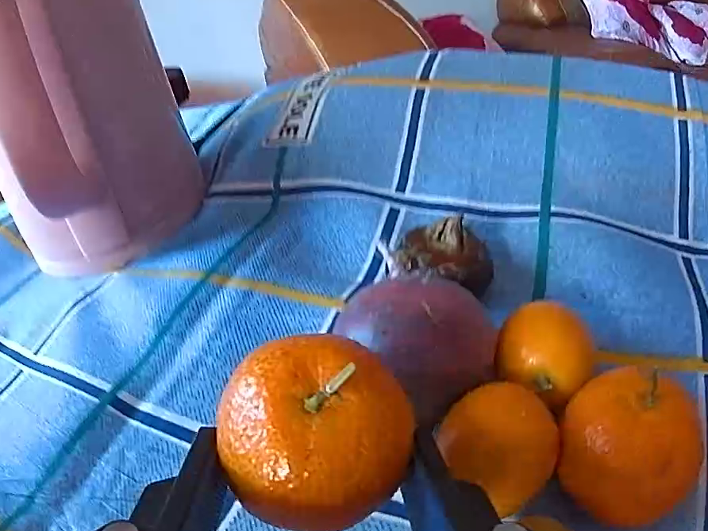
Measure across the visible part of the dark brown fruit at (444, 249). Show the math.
True span ≈ 4.1 cm
Edge pixels: (401, 236), (493, 264)
Span in the image = √((493 - 401)² + (264 - 236)²) = 96 px
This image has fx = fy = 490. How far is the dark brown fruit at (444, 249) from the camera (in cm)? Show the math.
Distance = focal length · true span / span in the image = 490 · 4.1 / 96 = 20.9 cm
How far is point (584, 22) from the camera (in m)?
1.671
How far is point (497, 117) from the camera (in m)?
0.241
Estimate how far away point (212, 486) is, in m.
0.099
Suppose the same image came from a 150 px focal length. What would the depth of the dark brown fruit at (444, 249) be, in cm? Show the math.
Distance = focal length · true span / span in the image = 150 · 4.1 / 96 = 6.4 cm
